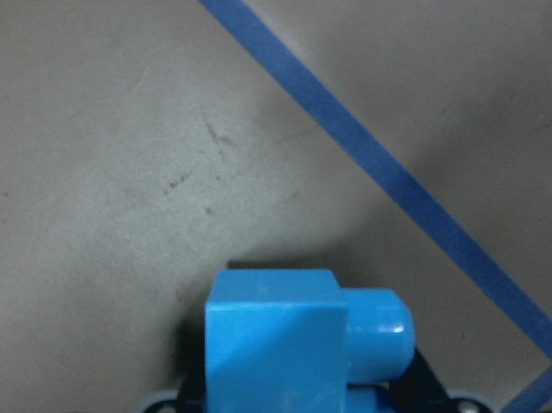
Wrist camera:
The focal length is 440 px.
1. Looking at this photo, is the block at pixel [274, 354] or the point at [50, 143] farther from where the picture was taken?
point at [50, 143]
